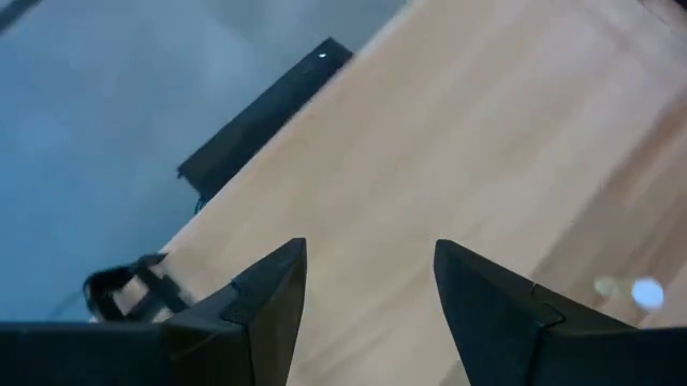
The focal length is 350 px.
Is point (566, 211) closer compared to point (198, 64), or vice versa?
point (566, 211)

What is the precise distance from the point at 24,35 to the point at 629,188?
71.15 inches

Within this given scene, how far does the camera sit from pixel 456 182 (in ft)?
0.817

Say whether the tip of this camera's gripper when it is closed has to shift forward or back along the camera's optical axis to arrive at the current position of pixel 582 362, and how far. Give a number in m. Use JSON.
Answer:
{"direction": "back", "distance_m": 0.058}

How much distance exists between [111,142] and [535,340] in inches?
57.36

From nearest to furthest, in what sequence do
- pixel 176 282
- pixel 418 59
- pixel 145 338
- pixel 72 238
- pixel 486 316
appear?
pixel 145 338 → pixel 486 316 → pixel 176 282 → pixel 418 59 → pixel 72 238

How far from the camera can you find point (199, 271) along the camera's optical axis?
235 millimetres

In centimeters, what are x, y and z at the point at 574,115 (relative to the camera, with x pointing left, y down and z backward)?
(-17.2, -6.1, -25.9)

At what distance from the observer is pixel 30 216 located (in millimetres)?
1180

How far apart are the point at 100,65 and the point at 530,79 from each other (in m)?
1.474

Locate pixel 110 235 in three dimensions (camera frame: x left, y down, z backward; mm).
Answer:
(811, 136, -1185)

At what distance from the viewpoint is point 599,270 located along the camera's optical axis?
39.6 cm

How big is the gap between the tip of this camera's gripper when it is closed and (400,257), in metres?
0.137

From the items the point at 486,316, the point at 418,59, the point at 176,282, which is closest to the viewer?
the point at 486,316

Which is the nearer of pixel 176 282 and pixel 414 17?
pixel 176 282

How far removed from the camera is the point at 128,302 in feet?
1.183

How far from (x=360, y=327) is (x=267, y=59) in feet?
4.031

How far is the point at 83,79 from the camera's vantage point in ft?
4.057

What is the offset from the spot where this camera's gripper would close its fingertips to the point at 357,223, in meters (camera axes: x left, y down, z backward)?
(0.002, 0.000, -0.133)

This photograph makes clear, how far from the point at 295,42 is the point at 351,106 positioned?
116.0cm

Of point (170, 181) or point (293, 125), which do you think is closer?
point (293, 125)

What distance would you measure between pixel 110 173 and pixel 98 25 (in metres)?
0.557

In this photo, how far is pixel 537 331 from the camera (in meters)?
0.061

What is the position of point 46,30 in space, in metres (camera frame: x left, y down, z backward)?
(1.086, -0.601, -1.251)

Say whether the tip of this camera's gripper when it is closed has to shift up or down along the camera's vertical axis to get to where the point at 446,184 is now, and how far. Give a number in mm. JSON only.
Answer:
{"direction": "up", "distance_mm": 27}

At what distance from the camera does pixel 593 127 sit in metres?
0.258

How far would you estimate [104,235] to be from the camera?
46.61 inches
